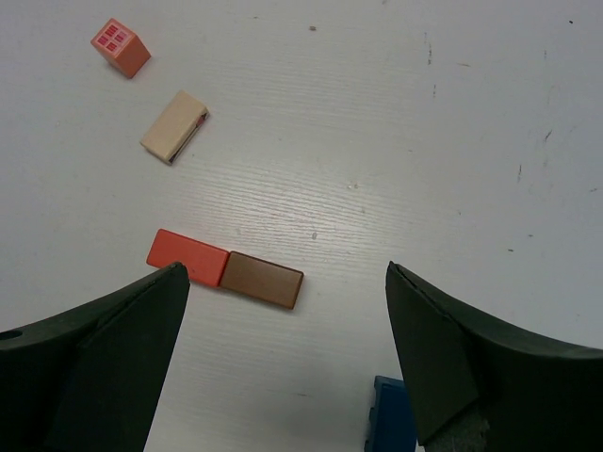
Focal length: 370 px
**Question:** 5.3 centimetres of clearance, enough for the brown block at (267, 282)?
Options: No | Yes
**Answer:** Yes

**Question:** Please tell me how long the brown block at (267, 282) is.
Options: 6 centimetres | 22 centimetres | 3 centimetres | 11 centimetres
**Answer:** 6 centimetres

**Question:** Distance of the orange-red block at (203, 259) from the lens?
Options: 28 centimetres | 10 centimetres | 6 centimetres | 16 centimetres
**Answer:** 28 centimetres

